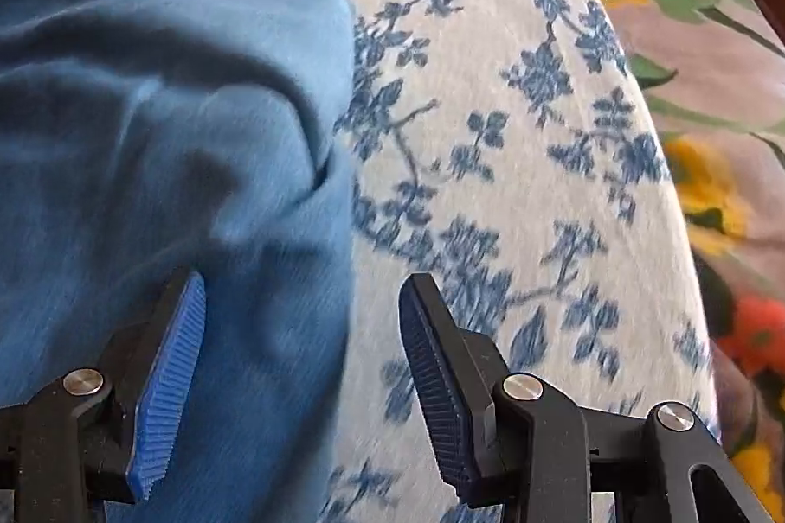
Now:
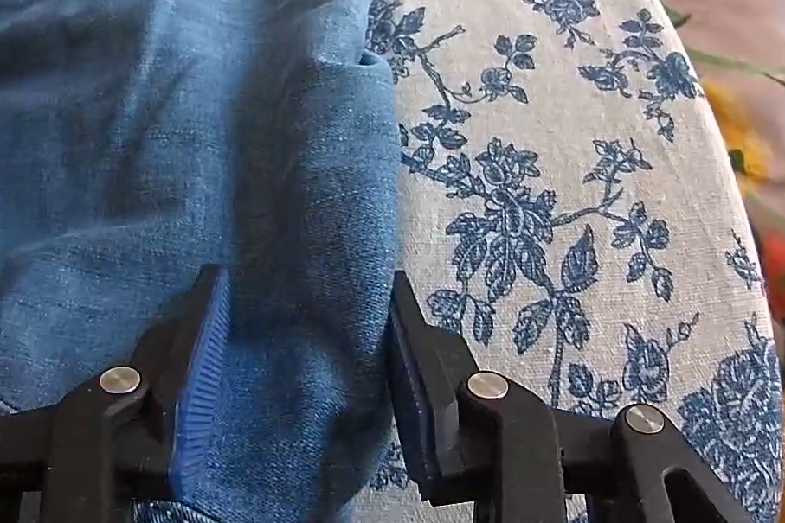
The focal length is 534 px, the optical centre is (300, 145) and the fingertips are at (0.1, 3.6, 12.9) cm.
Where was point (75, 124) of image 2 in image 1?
[57, 187]
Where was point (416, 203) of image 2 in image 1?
[378, 278]
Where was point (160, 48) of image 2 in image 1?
[141, 119]
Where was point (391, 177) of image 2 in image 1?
[354, 256]
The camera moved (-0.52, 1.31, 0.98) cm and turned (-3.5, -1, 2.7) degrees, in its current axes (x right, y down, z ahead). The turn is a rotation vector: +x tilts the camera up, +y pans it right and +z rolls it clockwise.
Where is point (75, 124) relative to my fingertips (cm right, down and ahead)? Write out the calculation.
In image 1: (57, 187)
Lens distortion: too large to triangulate
Depth ≈ 15.6 cm
Right of the camera ≈ -7.0 cm
Down from the camera ≈ -0.6 cm
From the fingertips = (right, down, depth) - fingertips = (-7.0, -0.6, 15.6) - (0.1, 3.6, 12.9) = (-7.1, -4.2, 2.7) cm
Between the fingers? no
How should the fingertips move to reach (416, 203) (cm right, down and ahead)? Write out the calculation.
In image 1: (378, 278)
Lens distortion: too large to triangulate
Depth ≈ 15.7 cm
Right of the camera = (x - centre x) × depth / focal length = (416 - 300) × 15.7 / 534 = 3.4 cm
Down from the camera = (y - centre y) × depth / focal length = (203 - 145) × 15.7 / 534 = 1.7 cm
From the fingertips = (right, down, depth) - fingertips = (3.4, 1.7, 15.7) - (0.1, 3.6, 12.9) = (3.3, -1.9, 2.8) cm
Between the fingers? no
